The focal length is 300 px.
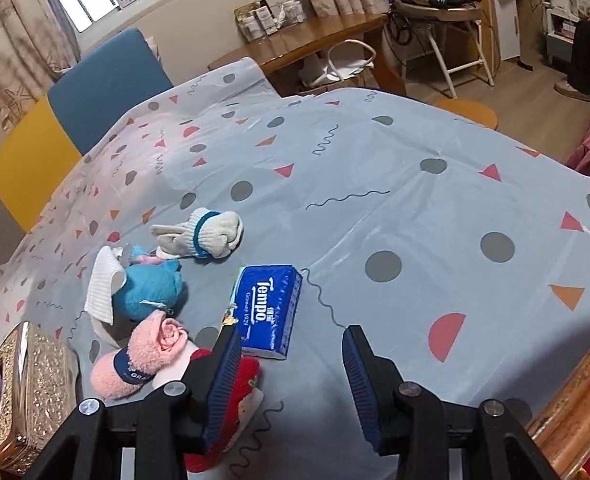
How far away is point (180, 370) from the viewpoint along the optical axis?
216 mm

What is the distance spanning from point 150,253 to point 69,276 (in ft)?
0.790

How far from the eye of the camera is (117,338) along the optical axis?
25.2cm

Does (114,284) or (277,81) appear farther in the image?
(277,81)

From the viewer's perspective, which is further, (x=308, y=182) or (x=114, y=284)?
(x=308, y=182)

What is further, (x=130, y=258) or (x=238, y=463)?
(x=130, y=258)

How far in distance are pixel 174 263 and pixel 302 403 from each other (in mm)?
216

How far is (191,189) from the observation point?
416 millimetres

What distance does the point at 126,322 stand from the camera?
0.847 feet

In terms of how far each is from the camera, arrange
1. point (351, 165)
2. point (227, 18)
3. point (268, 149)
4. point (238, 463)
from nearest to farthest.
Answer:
point (238, 463) → point (351, 165) → point (268, 149) → point (227, 18)

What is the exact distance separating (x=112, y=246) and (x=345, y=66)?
0.845 meters

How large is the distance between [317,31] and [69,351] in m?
1.035

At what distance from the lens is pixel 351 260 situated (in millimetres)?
251

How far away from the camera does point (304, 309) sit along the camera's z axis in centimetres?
23.7

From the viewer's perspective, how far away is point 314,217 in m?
0.298

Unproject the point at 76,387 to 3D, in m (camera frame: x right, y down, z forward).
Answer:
(-0.278, 0.183, 0.263)

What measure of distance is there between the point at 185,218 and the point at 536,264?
0.402 m

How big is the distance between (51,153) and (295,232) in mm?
957

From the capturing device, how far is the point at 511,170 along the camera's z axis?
9.55 inches

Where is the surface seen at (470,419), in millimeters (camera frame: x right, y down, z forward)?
(51, 50, 62)

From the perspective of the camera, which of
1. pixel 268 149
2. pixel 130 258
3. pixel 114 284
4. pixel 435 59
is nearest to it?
pixel 114 284

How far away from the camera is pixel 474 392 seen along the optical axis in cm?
14.7

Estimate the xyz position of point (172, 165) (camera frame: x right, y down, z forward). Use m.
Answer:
(-0.205, -0.127, 0.455)
